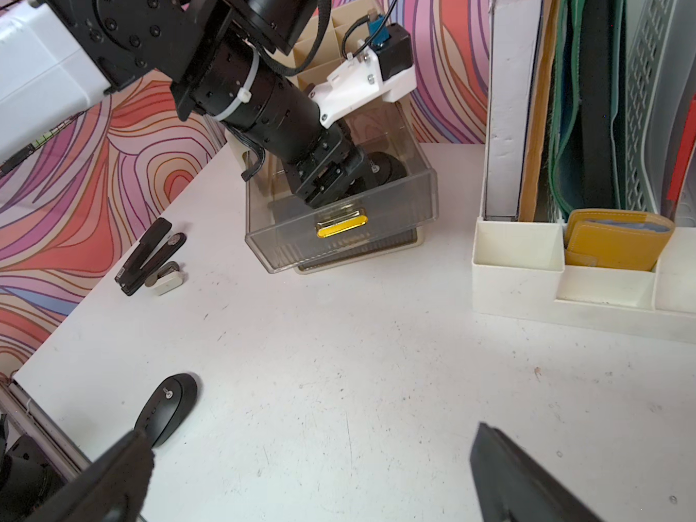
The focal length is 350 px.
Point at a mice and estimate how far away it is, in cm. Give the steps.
Location: (169, 404)
Edge pixels: (151, 395), (182, 420)
Size in the image = √((182 - 151)² + (420 - 395)²) = 40 px
Real size ≈ 5.7 cm
Distance = focal length × real size / size in the image = 350 × 5.7 / 40 = 49.9 cm
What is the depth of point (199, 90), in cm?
25.6
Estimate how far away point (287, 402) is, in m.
0.45
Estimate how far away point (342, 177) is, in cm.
32.1
